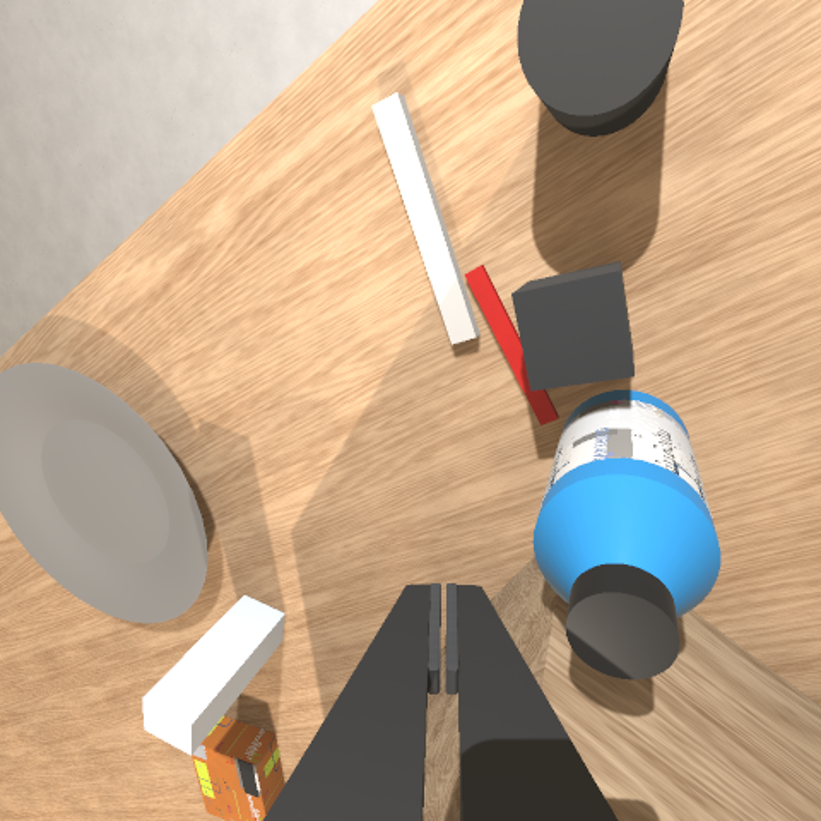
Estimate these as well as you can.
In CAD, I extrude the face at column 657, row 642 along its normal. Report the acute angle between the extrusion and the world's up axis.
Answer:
approx. 0°
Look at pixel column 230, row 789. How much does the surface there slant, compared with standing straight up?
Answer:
approx. 90°
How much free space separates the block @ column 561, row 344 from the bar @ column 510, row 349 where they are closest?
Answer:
approx. 0.005 meters
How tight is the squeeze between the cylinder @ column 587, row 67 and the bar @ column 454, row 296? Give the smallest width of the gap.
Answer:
approx. 0.058 meters
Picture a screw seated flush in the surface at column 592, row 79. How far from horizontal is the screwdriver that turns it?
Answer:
approx. 90°
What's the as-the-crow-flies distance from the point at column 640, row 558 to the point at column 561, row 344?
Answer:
approx. 0.090 meters
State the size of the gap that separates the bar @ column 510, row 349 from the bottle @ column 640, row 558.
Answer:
approx. 0.004 meters
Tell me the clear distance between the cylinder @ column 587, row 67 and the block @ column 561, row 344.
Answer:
approx. 0.051 meters
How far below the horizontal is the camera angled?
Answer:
approx. 60°
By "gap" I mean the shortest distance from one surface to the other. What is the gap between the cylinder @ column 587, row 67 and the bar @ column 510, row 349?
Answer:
approx. 0.066 meters
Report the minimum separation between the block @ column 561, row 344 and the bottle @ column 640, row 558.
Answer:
approx. 0.018 meters
